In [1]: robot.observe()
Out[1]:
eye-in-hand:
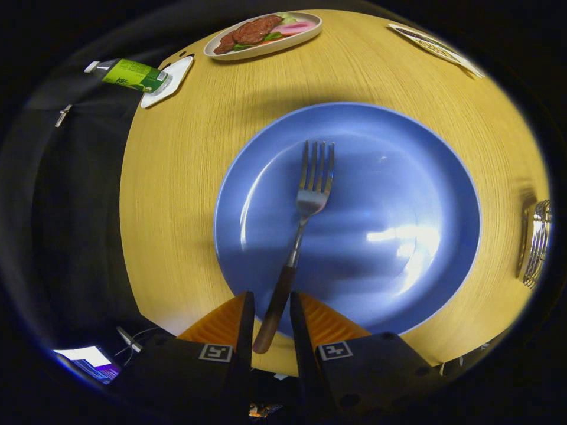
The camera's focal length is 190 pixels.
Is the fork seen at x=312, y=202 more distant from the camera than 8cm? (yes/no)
Yes.

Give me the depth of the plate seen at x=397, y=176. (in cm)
The plate seen at x=397, y=176 sits about 12.3cm away.

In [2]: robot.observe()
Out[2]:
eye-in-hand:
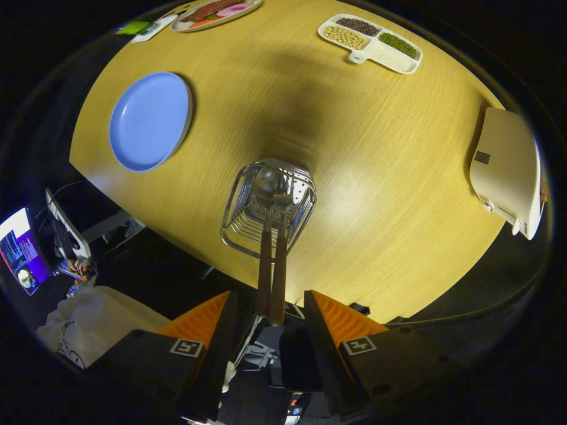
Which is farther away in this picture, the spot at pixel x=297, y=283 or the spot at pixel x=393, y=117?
I think the spot at pixel x=297, y=283.

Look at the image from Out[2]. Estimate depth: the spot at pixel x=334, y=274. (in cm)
30.1cm, roughly.

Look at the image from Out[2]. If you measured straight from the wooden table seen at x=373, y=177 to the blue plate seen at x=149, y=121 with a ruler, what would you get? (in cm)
About 35.9cm apart.

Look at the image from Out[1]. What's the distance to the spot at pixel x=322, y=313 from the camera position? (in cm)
Maybe 10.1cm.

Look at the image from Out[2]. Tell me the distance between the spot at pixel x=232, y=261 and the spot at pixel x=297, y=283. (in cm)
I get 12.7cm.

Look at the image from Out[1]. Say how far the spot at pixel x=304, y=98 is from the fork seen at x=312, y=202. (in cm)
Looks like 11.8cm.

